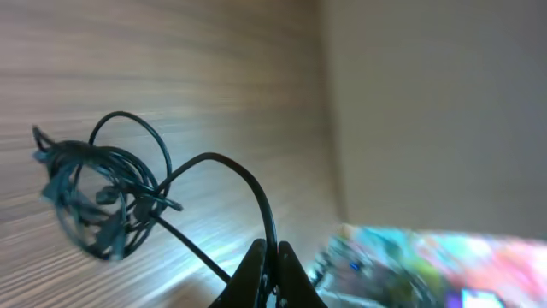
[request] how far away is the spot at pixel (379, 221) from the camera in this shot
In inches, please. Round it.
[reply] Around 34 inches
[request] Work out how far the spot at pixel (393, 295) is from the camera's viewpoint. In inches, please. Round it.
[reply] Around 89 inches
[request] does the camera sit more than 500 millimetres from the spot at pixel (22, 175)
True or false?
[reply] False
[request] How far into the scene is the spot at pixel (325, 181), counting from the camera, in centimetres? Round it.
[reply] Around 77 centimetres
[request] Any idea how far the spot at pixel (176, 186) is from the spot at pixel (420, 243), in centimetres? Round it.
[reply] Around 237 centimetres
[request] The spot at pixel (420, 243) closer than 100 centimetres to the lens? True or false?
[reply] False
